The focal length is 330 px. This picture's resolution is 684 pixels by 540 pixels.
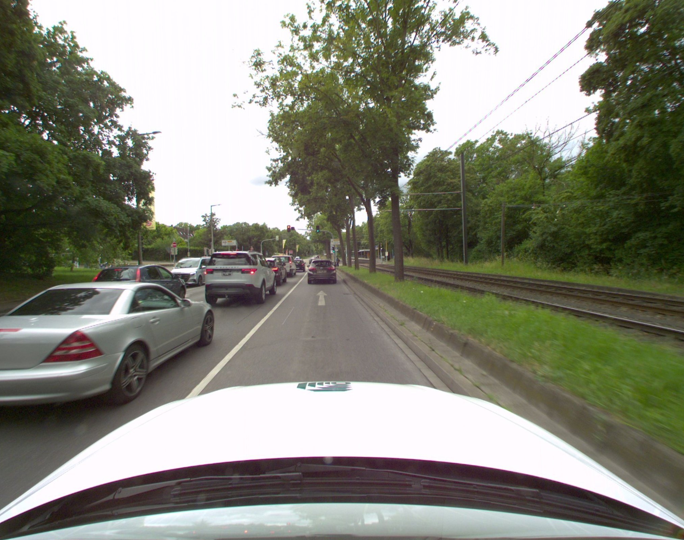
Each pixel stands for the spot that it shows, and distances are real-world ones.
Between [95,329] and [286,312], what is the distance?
20.9ft

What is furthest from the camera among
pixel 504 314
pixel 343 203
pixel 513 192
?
pixel 343 203

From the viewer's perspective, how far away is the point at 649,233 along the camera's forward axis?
16.2m

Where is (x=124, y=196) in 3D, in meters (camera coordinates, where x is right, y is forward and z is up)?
(-12.62, 17.92, 4.18)

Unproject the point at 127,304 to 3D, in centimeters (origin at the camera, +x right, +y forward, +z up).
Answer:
(-254, 371, -41)

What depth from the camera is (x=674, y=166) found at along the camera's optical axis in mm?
12631

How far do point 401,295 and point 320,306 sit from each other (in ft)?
8.85

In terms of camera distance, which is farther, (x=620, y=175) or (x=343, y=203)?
(x=343, y=203)

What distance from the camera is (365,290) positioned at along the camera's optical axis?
1386 centimetres

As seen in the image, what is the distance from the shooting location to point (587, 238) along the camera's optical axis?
20545mm

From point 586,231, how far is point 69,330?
25155 mm

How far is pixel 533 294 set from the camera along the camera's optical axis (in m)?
12.9

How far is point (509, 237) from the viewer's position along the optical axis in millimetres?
28482

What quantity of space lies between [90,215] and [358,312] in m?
14.1

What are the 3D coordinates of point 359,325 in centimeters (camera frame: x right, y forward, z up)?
(35, 750, -122)

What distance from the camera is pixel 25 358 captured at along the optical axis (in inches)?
108

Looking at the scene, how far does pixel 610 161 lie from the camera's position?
691 inches

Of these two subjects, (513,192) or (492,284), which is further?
(513,192)

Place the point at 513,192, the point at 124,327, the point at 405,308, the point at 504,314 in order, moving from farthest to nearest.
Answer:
the point at 513,192 → the point at 405,308 → the point at 504,314 → the point at 124,327

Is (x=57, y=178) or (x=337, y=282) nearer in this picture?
(x=57, y=178)

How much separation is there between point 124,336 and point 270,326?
13.3ft

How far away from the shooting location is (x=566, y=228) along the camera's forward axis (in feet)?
69.9

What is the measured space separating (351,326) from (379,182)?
7.38 metres
